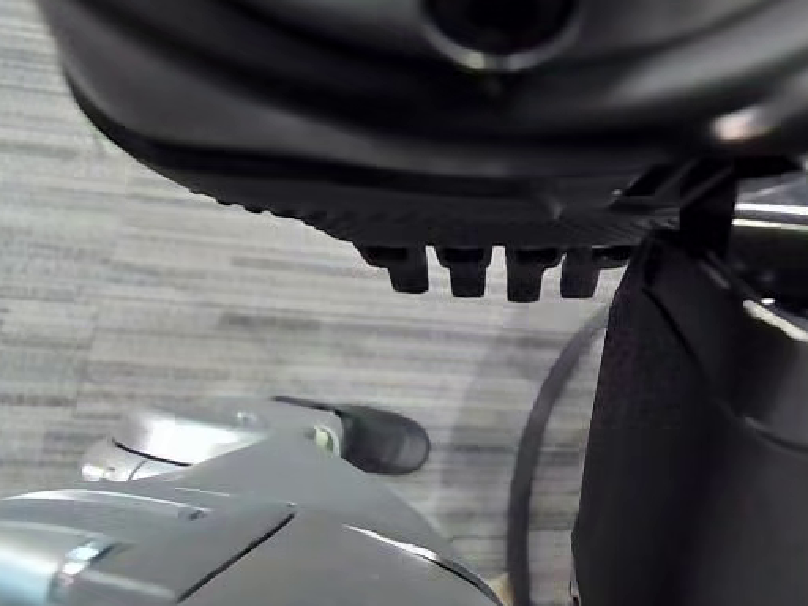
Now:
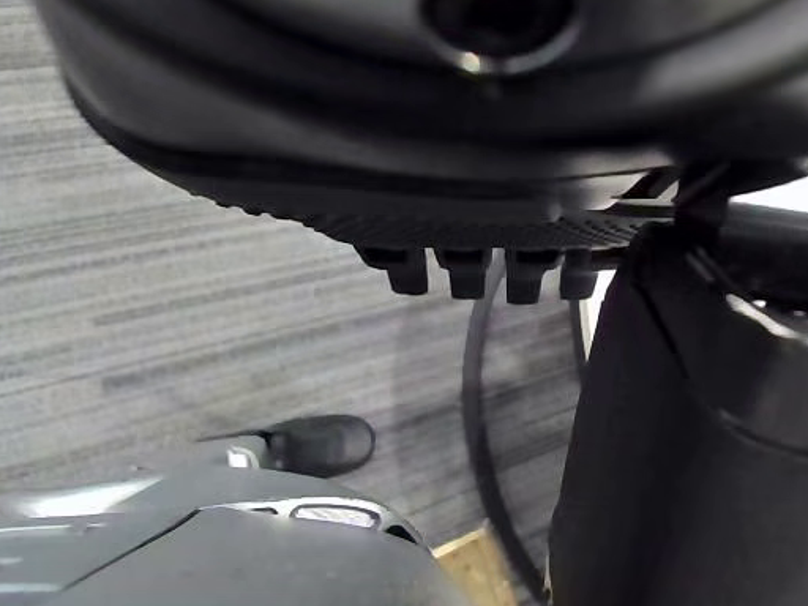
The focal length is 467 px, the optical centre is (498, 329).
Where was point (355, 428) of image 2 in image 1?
[415, 435]
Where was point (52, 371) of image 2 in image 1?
[186, 293]
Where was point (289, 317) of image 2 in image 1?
[395, 314]
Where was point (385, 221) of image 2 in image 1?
on the gripper
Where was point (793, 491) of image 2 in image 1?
on the gripper
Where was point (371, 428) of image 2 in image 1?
[428, 440]
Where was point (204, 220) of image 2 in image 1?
hidden
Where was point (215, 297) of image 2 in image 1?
[340, 274]
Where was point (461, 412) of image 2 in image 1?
[518, 457]
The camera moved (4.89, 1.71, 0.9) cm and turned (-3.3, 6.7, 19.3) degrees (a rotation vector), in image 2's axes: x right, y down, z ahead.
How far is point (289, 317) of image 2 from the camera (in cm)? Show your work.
Match in image 1: (395, 314)
Lens distortion: small
Without the rotation = (395, 314) rotated by (3.3, -6.7, -19.3) degrees = (333, 332)
Parallax in x = 333 - 289 = 44 px
Pixels from centre = 333 - 498 = -165 px
Depth = (focal length * move right - pixels from centre * move ahead) / parallax = (467 * 4.89 - (-165) * 0.9) / 44 = (2283.63 - (-148.5)) / 44 = 2432.13 / 44 = 55.3 cm
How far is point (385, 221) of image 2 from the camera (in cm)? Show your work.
Match in image 1: it moves with the camera, so can't triangulate
Depth: about 7.7 cm
